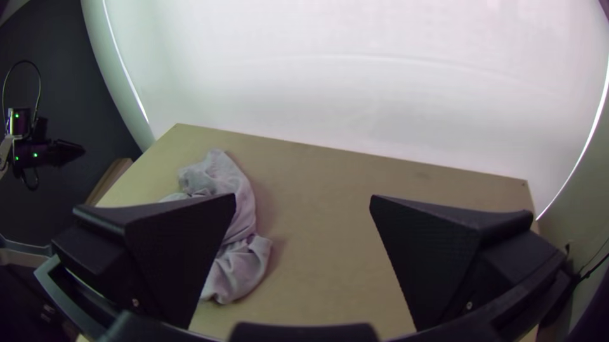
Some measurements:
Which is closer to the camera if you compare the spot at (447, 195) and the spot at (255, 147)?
the spot at (447, 195)
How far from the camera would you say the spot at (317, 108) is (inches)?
20.5 in
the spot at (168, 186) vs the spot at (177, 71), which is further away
the spot at (177, 71)
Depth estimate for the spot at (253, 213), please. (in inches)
16.1 in
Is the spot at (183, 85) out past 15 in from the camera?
yes
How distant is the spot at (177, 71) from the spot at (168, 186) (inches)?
15.8 in
